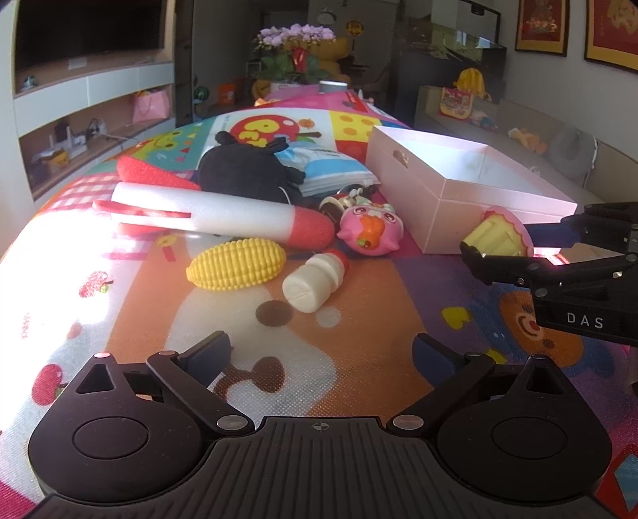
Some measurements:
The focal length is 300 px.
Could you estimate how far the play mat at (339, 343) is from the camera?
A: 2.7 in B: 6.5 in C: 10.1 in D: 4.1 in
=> B: 6.5 in
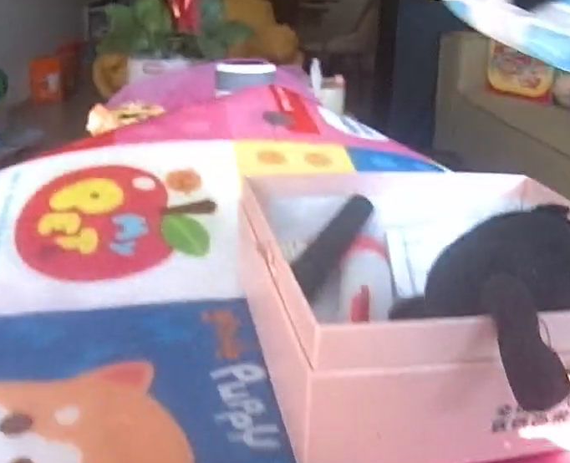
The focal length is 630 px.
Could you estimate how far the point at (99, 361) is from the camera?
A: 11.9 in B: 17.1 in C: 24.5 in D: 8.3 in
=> A: 11.9 in
